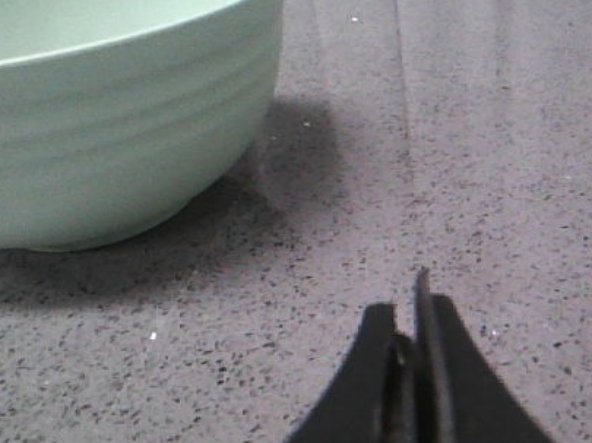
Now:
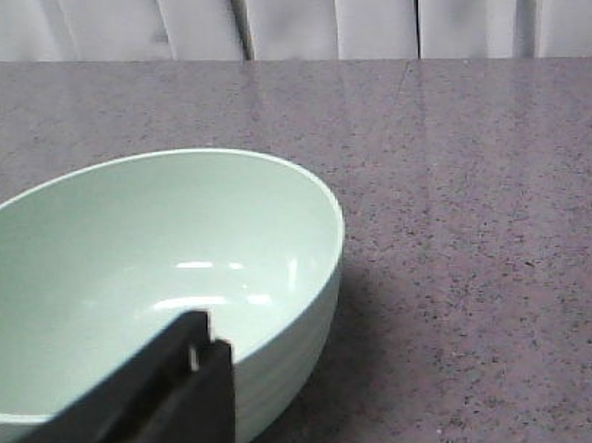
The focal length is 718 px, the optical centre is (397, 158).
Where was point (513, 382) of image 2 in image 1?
[487, 169]
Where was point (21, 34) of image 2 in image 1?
out of view
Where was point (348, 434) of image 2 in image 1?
[297, 216]
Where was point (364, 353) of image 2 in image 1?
[320, 157]
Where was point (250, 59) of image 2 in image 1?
out of view
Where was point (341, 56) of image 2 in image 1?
out of view
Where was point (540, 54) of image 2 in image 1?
out of view
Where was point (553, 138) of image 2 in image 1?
[532, 5]
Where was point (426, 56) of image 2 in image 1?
out of view
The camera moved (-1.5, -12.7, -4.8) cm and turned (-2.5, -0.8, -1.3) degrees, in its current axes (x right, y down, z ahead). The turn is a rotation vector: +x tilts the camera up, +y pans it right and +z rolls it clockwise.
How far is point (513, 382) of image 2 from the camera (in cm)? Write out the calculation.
Same point in image 1: (487, 169)
Lens distortion: small
Corrected for the turn = (487, 169) rotated by (2.5, 0.8, 1.3) degrees = (497, 140)
Parallax in y = 140 - 382 = -242 px
Pixels from centre = 140 - 158 = -18 px
Depth = (focal length · move down - pixels from centre · move ahead) / parallax = (718 · (-12.7) - (-18) · (-4.8)) / (-242) = (-9118.6 - 86.4) / (-242) = -9205 / (-242) = 38.0 cm
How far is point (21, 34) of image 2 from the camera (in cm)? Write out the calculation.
Same point in image 1: out of view, so can't triangulate
Estimated depth ≈ 85.0 cm
